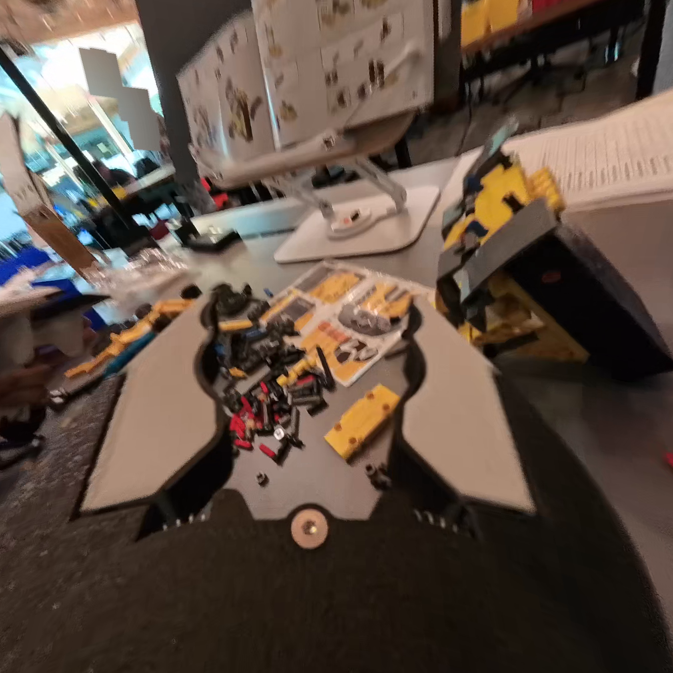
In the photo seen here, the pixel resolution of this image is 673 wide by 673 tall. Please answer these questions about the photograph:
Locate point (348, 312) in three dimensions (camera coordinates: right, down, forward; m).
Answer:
(0.010, -0.025, 0.328)

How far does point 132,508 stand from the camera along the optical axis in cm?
5.8

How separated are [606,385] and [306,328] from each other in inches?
9.22

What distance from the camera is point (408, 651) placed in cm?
4.2

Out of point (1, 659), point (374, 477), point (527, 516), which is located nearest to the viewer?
point (1, 659)

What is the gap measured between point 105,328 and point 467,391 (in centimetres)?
60.1

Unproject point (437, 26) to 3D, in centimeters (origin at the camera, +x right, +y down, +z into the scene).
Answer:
(6.8, -21.2, 21.7)

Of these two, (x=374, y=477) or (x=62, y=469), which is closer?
(x=62, y=469)

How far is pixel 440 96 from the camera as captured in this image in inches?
9.12

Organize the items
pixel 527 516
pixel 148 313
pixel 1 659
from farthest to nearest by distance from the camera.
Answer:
pixel 148 313 → pixel 527 516 → pixel 1 659

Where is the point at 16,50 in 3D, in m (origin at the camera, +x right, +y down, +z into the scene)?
(-4.509, -4.011, 4.094)

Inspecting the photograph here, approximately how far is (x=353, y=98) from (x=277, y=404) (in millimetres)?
261

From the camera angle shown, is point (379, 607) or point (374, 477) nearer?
point (379, 607)

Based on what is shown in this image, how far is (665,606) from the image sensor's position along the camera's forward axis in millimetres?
130

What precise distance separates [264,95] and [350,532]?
39.7 cm

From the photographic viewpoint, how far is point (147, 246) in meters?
0.718

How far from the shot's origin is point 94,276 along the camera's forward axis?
556 mm

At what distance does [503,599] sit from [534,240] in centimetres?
9.8

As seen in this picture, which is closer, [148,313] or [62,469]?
[62,469]

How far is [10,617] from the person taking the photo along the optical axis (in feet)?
0.146

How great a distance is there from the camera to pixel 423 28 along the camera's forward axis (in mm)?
221

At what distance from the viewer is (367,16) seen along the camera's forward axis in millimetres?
233

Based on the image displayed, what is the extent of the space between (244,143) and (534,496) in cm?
42.0
